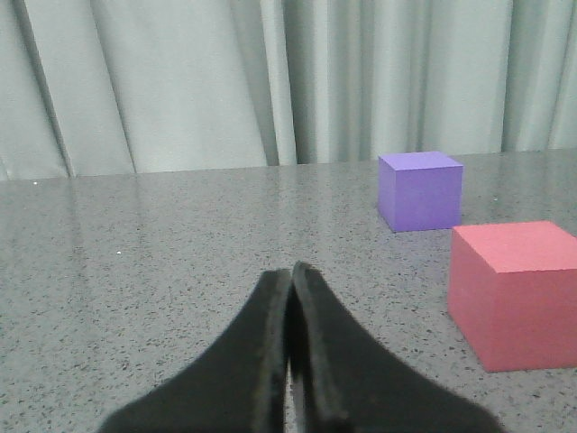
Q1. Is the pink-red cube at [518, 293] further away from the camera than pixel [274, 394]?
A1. yes

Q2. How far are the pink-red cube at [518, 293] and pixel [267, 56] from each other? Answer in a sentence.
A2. The vector from the pink-red cube at [518, 293] to pixel [267, 56] has a length of 48.4 cm.

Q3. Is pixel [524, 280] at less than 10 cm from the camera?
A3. no

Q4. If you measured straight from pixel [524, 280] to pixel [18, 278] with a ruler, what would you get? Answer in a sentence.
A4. The vector from pixel [524, 280] to pixel [18, 278] has a length of 36.7 cm.

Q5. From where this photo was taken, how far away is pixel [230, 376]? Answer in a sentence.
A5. The distance between the lens and pixel [230, 376] is 6.8 cm.

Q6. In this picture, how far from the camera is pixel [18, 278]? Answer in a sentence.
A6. Pixel [18, 278] sits 36.4 cm from the camera.

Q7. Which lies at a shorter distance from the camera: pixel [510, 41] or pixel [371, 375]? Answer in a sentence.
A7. Of pixel [510, 41] and pixel [371, 375], nearest the camera position is pixel [371, 375].

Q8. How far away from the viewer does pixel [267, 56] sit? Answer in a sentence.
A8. From where the picture was taken, pixel [267, 56] is about 61.3 cm away.

